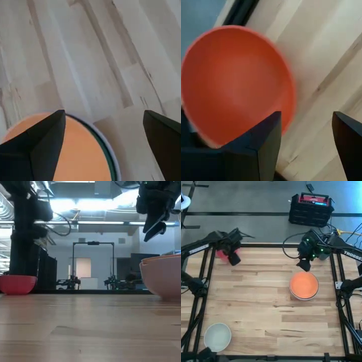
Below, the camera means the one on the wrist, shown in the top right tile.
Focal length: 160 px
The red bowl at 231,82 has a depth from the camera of 0.274 metres.
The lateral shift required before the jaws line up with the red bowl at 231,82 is 0.110 metres to the left.
